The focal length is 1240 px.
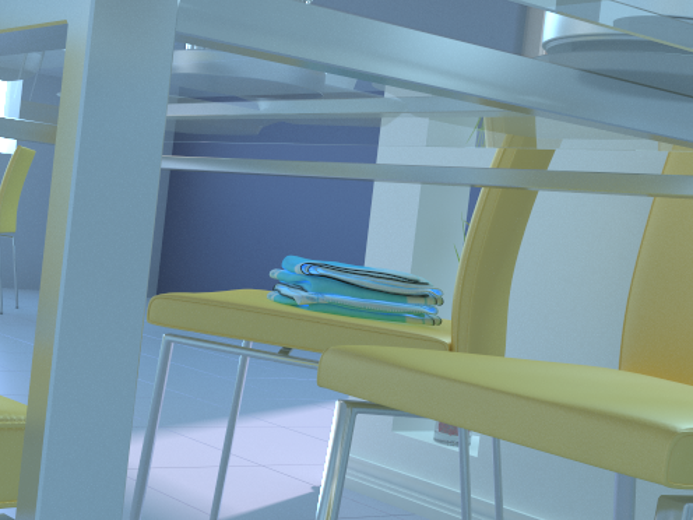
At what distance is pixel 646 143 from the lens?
1.00 metres

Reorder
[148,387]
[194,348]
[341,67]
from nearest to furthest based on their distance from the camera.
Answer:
[341,67] → [148,387] → [194,348]

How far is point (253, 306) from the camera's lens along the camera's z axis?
5.11ft

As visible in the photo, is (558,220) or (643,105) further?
(558,220)

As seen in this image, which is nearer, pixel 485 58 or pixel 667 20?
pixel 667 20

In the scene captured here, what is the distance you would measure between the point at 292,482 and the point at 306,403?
1.13m

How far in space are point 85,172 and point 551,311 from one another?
1.74 meters

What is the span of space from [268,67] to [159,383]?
88 centimetres

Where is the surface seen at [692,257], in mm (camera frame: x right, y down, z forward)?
(351, -2, 1319)

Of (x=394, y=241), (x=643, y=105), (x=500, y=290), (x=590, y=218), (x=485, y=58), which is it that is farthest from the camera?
(x=394, y=241)

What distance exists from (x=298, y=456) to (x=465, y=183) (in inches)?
63.6

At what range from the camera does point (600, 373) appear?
4.04 ft

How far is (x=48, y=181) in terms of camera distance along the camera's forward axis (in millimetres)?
6551

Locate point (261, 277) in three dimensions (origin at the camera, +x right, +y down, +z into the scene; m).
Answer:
(-0.43, 0.09, 6.31)

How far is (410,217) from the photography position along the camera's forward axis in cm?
233

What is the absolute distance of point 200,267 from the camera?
674cm

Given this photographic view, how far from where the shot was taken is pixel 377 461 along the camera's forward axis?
92.4 inches

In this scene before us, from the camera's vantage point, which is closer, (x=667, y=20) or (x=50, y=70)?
(x=667, y=20)

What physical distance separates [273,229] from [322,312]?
184 inches

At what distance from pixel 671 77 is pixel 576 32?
0.40ft

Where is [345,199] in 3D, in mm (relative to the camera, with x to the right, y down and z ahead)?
(-6, -285, 5864)

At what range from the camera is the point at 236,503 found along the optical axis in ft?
6.98

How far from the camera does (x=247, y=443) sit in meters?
2.73
